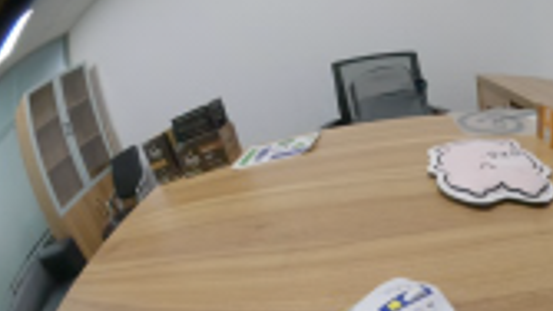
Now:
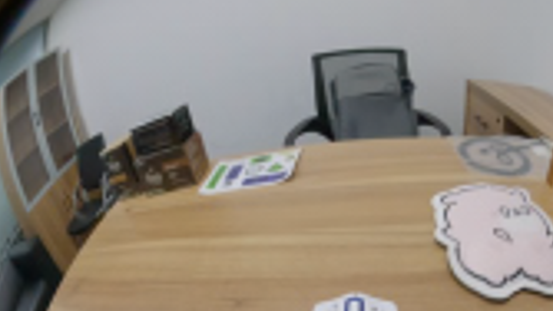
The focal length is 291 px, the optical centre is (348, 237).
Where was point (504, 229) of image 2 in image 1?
[491, 163]
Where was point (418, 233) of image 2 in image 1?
[414, 171]
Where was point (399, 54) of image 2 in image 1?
[411, 57]
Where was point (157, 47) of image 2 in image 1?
[185, 64]
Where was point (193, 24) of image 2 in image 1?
[218, 41]
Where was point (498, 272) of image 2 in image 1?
[481, 187]
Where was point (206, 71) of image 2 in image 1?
[235, 84]
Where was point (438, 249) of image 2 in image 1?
[430, 179]
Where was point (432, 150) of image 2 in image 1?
[434, 123]
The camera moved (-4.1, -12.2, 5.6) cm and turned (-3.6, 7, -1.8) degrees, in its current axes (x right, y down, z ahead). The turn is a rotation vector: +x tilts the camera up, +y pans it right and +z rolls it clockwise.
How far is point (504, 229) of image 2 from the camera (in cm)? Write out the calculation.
Match in image 1: (491, 163)
Lens distortion: too large to triangulate
Depth by eye ~ 35.6 cm
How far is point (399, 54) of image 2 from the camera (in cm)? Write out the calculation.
Match in image 1: (411, 57)
Lens distortion: too large to triangulate
Depth by eye ~ 115.7 cm
